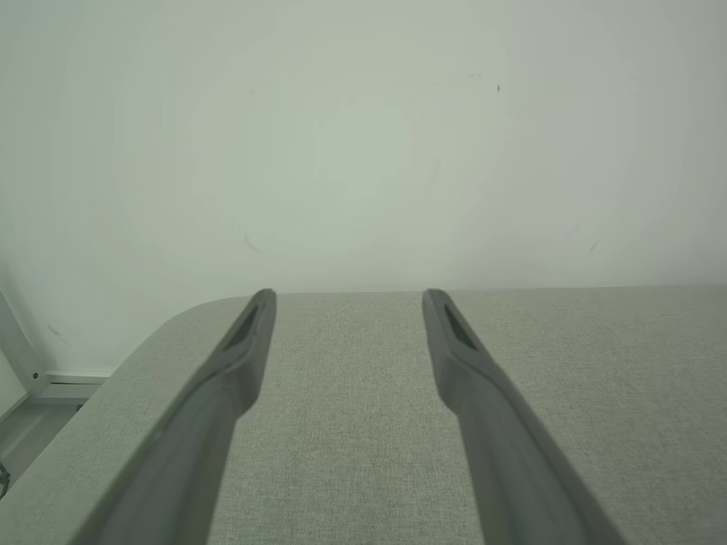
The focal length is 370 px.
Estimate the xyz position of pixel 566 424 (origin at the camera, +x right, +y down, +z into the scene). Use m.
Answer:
(0.142, 0.107, 0.267)

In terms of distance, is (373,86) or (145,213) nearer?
(373,86)

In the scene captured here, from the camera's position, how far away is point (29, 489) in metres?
0.252

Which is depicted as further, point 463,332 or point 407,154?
point 407,154

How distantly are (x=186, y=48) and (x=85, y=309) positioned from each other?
1.702 ft

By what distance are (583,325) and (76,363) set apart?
2.977 feet

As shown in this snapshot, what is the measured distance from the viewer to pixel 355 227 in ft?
1.949

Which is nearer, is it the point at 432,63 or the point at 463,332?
the point at 463,332

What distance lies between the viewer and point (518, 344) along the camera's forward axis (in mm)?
351

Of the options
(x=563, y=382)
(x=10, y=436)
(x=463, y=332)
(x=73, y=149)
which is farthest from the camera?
(x=10, y=436)

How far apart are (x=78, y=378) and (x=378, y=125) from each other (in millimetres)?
788

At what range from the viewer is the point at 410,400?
29.4 cm

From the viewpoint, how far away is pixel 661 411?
0.900 feet

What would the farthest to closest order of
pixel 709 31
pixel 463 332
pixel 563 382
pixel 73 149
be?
1. pixel 73 149
2. pixel 709 31
3. pixel 563 382
4. pixel 463 332

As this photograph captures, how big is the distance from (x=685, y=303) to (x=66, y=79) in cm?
85.8

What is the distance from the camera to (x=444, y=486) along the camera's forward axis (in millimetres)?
233

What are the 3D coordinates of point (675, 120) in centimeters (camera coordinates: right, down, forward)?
(43.8, -21.4, 52.0)

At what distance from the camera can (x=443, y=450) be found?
25.5cm

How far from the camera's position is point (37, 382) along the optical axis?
70.6cm

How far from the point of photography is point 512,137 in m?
0.533

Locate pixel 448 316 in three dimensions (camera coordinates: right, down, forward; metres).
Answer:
(0.022, 0.012, 0.099)

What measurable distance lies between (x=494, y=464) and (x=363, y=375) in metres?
0.262

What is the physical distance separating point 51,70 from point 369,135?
0.475 m
